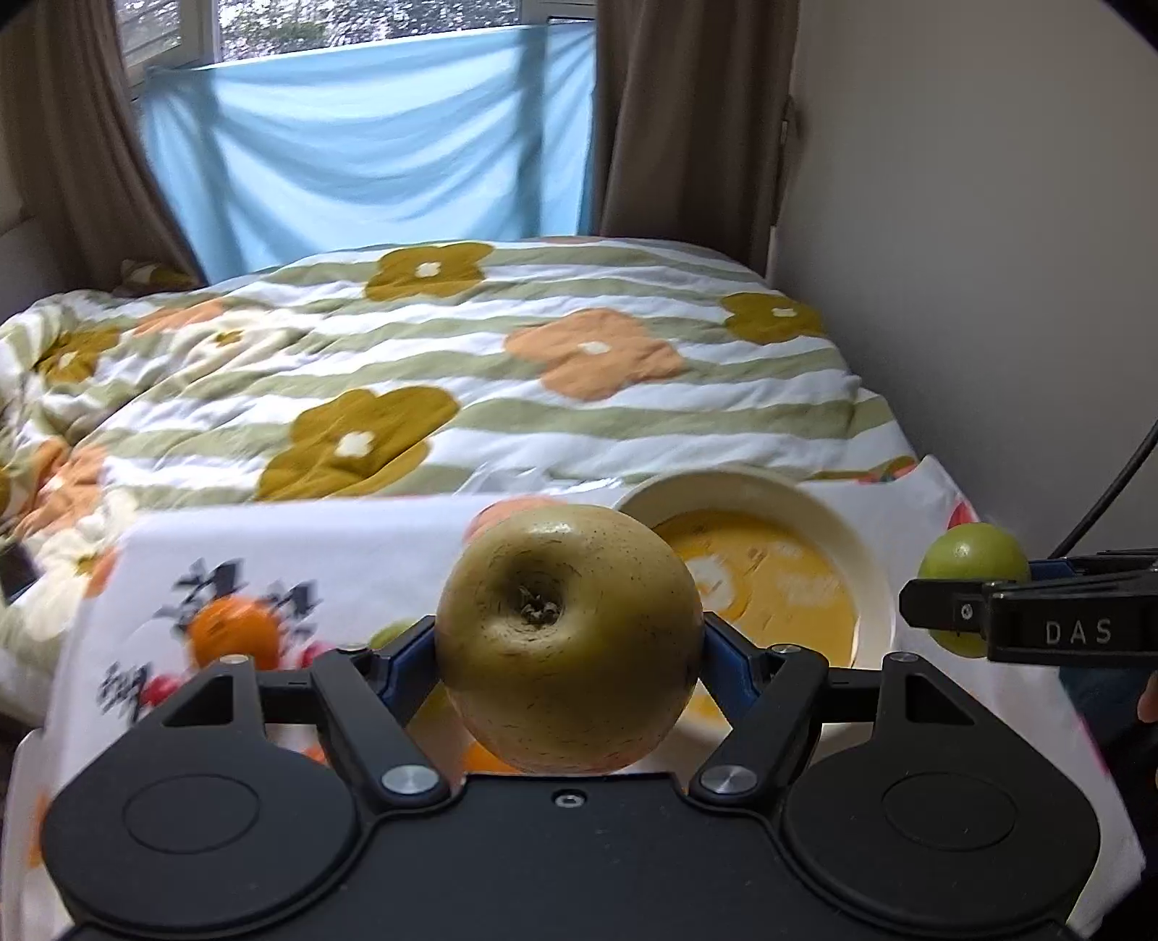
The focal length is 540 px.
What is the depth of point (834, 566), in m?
0.340
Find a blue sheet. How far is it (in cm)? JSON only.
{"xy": [375, 158], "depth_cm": 120.1}
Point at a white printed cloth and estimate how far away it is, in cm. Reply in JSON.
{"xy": [326, 543], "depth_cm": 35.2}
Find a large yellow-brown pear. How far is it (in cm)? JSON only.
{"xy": [569, 636], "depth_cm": 11.0}
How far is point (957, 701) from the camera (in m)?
0.072
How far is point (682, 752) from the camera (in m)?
0.260
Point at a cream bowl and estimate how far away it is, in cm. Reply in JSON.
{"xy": [872, 565], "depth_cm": 31.5}
